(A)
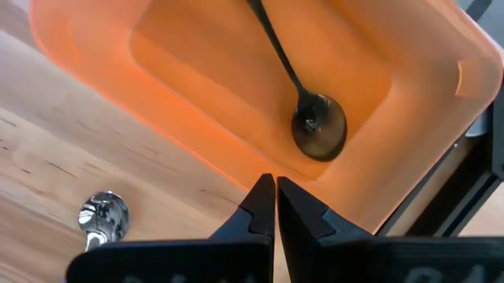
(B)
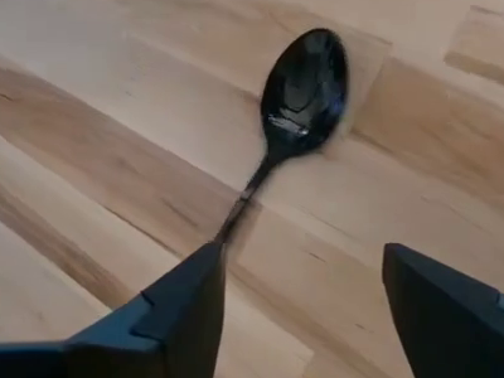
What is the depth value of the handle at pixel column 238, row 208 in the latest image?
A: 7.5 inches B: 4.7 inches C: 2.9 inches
A

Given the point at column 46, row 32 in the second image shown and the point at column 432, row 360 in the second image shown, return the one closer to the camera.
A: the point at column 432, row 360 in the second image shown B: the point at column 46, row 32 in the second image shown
A

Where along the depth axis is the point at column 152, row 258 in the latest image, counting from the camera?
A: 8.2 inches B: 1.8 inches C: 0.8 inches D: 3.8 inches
A

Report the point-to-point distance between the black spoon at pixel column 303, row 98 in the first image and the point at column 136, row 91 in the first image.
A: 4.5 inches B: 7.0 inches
A

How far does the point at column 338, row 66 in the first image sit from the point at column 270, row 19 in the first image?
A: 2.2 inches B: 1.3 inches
A

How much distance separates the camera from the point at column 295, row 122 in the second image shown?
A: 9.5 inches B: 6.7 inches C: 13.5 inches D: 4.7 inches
B

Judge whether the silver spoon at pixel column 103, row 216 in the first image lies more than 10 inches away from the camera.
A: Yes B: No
B

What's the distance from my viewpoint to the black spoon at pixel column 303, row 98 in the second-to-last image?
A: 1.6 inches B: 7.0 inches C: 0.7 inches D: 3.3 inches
B

